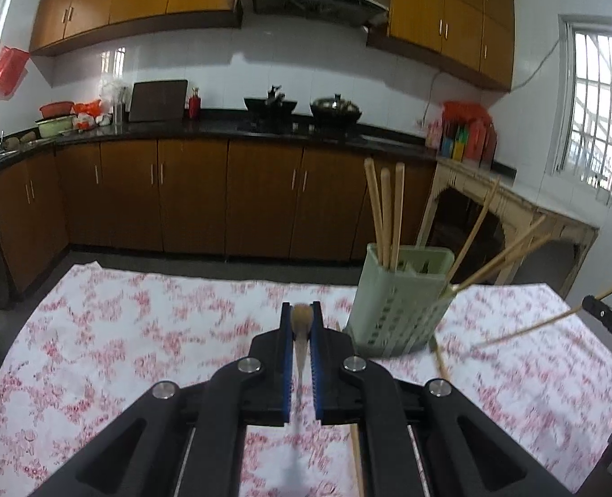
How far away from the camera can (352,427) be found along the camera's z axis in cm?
25.3

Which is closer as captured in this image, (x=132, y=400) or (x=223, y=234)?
(x=132, y=400)

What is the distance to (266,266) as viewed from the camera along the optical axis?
63.66 inches

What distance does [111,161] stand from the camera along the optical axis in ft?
3.811

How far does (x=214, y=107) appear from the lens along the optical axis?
63.51 inches

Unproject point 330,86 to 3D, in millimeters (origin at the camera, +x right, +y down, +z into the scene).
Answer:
(175, -1107, 1651)

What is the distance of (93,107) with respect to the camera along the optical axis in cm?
133.6

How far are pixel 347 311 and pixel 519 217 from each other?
0.869m

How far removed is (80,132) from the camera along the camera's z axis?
3.902 feet

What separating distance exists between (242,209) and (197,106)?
82.4 centimetres

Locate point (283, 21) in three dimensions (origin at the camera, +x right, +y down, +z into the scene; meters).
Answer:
(-0.141, -1.514, 1.384)

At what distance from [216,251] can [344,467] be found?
1452 millimetres

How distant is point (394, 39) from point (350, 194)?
1040 millimetres

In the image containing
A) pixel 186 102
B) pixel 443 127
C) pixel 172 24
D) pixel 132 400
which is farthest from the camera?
pixel 443 127

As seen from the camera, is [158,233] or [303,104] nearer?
[158,233]

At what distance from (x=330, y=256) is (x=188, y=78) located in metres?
1.529

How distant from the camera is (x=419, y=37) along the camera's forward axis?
3.979 feet

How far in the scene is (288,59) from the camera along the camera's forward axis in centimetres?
152.7

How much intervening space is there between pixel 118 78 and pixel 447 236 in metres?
2.384

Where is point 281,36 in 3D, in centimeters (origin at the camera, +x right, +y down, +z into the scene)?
(-16.0, -141.1, 143.7)

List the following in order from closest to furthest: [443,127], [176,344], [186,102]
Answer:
[176,344]
[186,102]
[443,127]

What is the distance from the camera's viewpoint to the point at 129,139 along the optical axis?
44.55 inches

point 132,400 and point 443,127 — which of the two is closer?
point 132,400
